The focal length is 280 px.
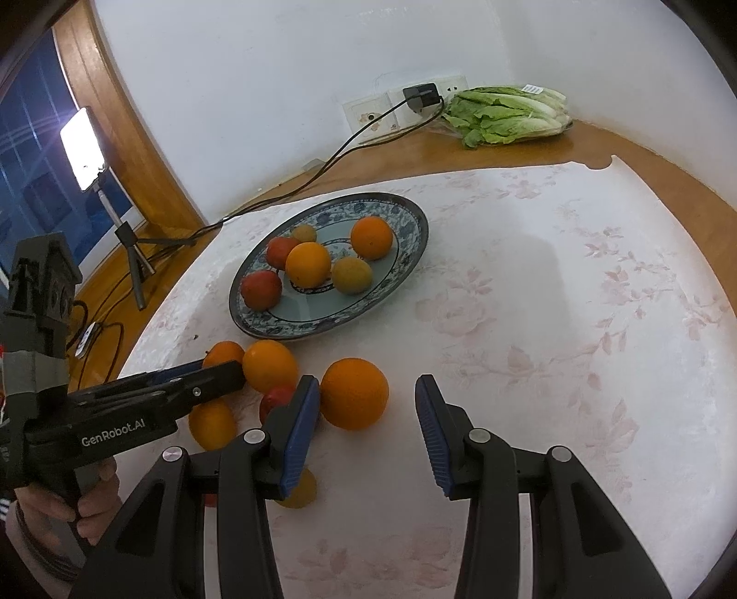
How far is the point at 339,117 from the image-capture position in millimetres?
431

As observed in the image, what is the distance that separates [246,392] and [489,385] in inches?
6.02

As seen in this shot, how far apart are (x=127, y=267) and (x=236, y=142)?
34.6 centimetres

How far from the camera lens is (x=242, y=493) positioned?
5.3cm

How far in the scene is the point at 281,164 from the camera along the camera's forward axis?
457 mm

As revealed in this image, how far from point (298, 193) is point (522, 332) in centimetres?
37.9

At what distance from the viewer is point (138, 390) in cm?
10.4

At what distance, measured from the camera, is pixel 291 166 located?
466 mm

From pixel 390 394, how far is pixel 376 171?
0.326 m

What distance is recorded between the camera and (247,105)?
14.32 inches

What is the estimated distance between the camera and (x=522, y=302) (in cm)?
15.3

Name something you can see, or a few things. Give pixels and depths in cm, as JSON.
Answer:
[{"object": "tabletop", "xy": [530, 322], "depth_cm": 14.3}]

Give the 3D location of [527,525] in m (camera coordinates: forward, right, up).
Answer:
(0.080, 0.068, -0.092)

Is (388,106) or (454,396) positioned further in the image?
(388,106)

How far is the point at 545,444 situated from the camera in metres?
0.101

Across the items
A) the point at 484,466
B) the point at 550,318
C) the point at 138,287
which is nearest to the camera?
the point at 484,466

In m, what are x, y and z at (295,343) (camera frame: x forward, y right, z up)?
(0.191, -0.051, -0.023)

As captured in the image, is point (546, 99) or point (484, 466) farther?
point (546, 99)
